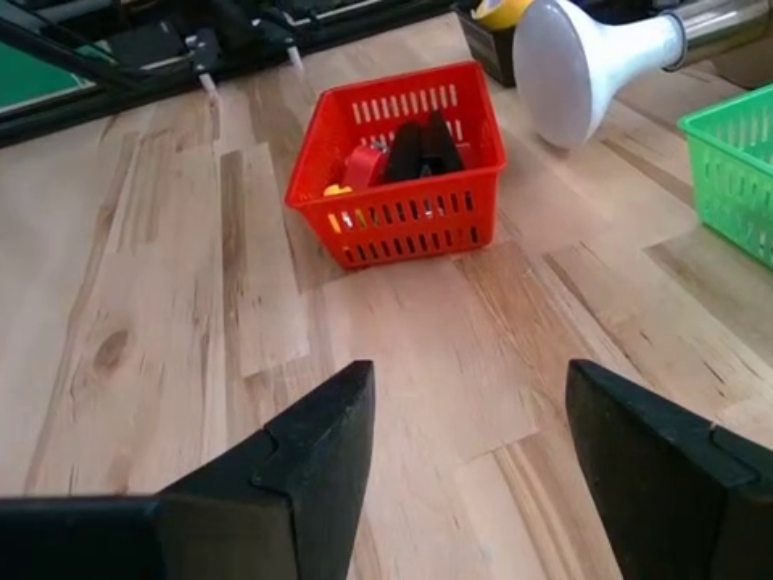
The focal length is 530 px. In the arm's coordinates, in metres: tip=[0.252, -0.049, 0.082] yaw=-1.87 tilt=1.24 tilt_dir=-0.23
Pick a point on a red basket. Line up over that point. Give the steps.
Red basket: at (416, 218)
Going straight down, the gripper lands at: (520, 575)
Gap right in the image ~ -0.030 m
Gap up in the image ~ 0.169 m
Image right, in the arm's axes = (cos(yaw), sin(yaw)) = (cos(-1.87), sin(-1.87)) = (-0.295, -0.956)
Image up, in the arm's axes = (-sin(yaw), cos(yaw)) = (0.956, -0.295)
Move = gap right * image right + gap up * image up = -0.030 * (-0.295, -0.956) + 0.169 * (0.956, -0.295) = (0.170, -0.021) m
Target = tip + move = (0.252, -0.049) + (0.170, -0.021) = (0.422, -0.070) m
Distance to move = sqrt(0.170**2 + (-0.021)**2) = 0.171 m
Lined up to begin with (within 0.02 m)? 0.171 >= 0.02, so no
